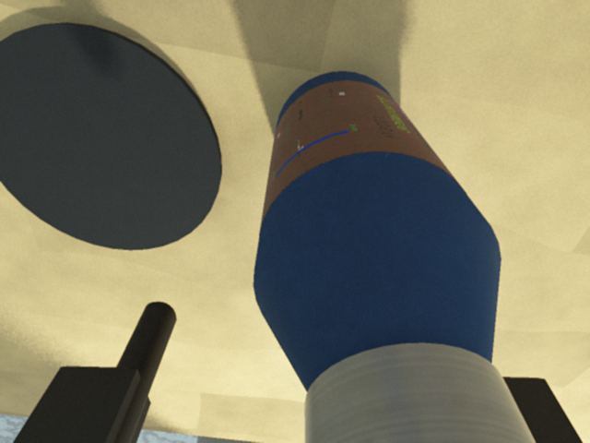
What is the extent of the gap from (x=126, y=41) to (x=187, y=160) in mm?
46

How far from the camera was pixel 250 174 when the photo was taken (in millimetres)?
157

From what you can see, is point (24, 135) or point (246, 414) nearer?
point (24, 135)

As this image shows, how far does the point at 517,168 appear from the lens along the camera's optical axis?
6.08 inches

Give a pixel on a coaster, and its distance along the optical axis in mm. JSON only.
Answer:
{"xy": [104, 137], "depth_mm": 144}

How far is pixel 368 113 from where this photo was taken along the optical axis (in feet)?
0.300

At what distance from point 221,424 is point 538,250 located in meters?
0.249

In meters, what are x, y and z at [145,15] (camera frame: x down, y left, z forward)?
(-0.071, 0.051, 0.123)

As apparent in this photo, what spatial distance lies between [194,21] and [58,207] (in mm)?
103

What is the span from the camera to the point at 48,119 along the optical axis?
0.460 feet

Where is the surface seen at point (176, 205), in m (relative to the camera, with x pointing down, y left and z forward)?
(-0.007, 0.053, 0.162)

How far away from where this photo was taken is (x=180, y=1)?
0.397 ft

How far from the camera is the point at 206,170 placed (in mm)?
152

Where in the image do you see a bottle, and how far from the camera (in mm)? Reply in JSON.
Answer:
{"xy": [379, 276], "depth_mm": 54}

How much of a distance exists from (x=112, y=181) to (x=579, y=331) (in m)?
0.268

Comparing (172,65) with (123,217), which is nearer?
(172,65)

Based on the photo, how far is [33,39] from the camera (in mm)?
124

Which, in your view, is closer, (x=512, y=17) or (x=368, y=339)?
(x=368, y=339)

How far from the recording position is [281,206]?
0.072 m
